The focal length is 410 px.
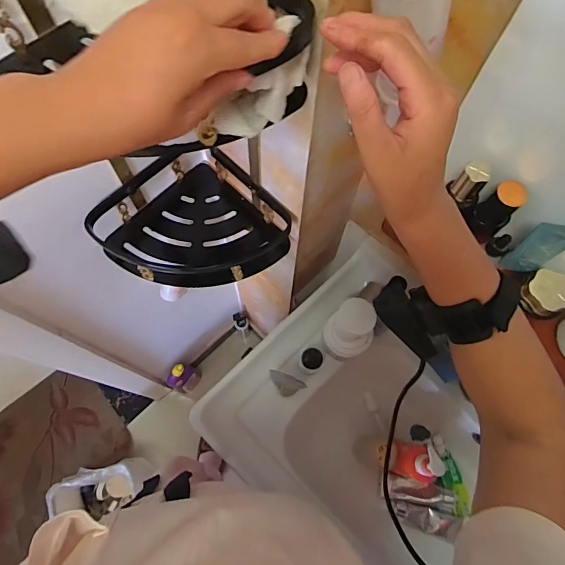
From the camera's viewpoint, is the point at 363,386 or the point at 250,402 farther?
the point at 363,386

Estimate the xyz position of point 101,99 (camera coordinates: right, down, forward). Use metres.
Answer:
(-0.096, -0.096, 0.217)

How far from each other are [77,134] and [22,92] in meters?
0.030

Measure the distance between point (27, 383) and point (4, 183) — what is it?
1.449 meters

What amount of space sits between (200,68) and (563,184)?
0.381 metres

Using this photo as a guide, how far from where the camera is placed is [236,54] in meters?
0.237

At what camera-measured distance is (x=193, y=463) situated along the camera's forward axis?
1008mm

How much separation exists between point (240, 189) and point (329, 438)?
527mm

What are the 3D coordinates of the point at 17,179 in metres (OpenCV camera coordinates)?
(-0.141, -0.055, 0.219)

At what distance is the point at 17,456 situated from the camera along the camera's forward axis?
1325 millimetres

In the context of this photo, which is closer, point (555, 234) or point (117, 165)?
point (555, 234)

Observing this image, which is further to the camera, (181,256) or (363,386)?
(363,386)

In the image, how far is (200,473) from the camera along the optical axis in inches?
38.87

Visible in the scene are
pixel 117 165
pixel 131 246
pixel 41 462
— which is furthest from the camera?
pixel 41 462

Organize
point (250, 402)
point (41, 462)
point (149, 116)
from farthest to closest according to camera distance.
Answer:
point (41, 462), point (250, 402), point (149, 116)

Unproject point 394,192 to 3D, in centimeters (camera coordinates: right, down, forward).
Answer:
(7.4, -5.9, 27.1)

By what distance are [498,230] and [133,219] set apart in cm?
51.4

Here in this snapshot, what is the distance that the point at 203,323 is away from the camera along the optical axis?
1.274 m

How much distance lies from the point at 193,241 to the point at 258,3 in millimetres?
420

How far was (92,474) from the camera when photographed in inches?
43.62

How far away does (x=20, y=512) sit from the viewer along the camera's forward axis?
126.6 centimetres

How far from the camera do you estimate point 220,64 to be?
0.232m

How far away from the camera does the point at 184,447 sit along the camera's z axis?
4.706 ft
